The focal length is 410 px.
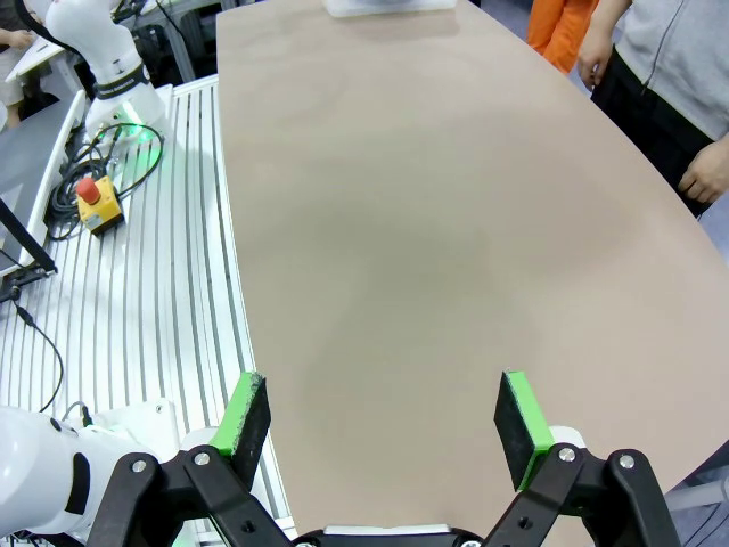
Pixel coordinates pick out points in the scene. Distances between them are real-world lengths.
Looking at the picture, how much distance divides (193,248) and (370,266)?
35.6 cm

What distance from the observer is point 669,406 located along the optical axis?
1.064 ft

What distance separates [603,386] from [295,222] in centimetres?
36.8

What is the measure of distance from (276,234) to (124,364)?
1.047 ft

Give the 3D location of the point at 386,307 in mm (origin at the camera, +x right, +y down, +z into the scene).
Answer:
(21, 22, 396)

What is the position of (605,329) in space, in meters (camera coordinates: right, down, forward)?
(0.247, 0.047, 0.372)

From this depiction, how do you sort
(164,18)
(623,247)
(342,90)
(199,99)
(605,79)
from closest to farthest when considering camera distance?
(623,247) < (342,90) < (605,79) < (199,99) < (164,18)

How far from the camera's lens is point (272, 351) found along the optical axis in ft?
1.236

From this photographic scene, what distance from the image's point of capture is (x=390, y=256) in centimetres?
42.7

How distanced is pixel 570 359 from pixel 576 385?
0.027 m

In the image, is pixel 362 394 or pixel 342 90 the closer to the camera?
pixel 362 394

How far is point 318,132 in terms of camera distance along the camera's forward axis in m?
0.539

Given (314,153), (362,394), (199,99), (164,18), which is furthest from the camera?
(164,18)

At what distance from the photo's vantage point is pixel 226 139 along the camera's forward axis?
0.546 m

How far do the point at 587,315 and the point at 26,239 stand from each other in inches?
30.50

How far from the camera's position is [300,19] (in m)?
0.763

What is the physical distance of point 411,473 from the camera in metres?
0.315

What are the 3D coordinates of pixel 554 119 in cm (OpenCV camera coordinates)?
(28.8, -25.2, 54.9)

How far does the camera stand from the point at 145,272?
24.12 inches

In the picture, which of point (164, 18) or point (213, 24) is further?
point (213, 24)

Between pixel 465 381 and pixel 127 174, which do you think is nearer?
pixel 465 381

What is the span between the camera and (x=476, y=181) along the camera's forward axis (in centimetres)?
47.9

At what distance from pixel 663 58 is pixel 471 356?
68.2 centimetres
